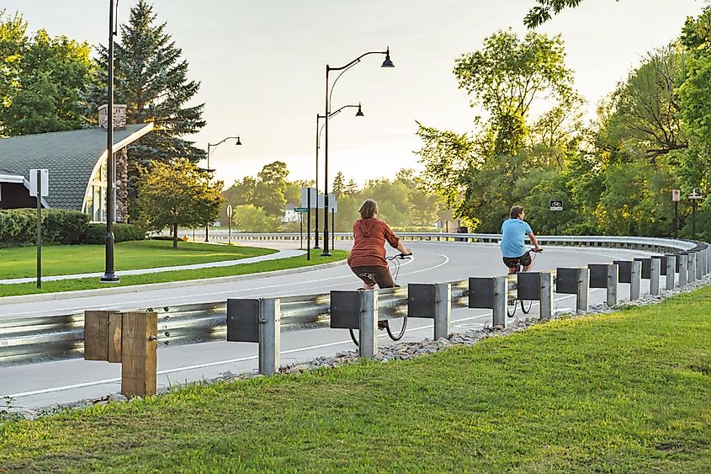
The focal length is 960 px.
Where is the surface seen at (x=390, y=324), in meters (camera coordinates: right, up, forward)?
(0.50, -1.24, 13.58)

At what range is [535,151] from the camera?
74.9m

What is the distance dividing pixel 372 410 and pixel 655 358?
395 cm

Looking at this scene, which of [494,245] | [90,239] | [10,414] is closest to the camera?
[10,414]

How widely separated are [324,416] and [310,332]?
7.02 meters

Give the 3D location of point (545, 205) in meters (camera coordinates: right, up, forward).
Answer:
(13.48, 2.21, 68.19)

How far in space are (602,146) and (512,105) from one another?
18841 millimetres

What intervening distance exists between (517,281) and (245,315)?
6.52 m

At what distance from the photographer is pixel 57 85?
77.6m

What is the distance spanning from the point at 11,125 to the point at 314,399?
244 feet

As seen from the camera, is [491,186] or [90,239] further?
[491,186]

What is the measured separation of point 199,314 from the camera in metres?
8.66

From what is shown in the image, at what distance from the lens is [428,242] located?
75000 mm

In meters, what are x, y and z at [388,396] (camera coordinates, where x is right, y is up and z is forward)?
(0.26, -1.28, 7.74)

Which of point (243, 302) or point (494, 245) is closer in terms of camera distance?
point (243, 302)

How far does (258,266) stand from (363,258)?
20.4 metres

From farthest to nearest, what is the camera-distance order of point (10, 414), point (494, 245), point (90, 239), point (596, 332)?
point (494, 245) > point (90, 239) > point (596, 332) > point (10, 414)

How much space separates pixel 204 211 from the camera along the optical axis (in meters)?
49.3

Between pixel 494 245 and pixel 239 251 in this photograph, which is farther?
pixel 494 245

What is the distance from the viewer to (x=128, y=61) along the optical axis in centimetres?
7500

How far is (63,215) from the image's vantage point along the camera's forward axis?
4638 cm

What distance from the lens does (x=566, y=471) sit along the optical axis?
5.56 meters

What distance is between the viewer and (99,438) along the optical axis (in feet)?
20.6
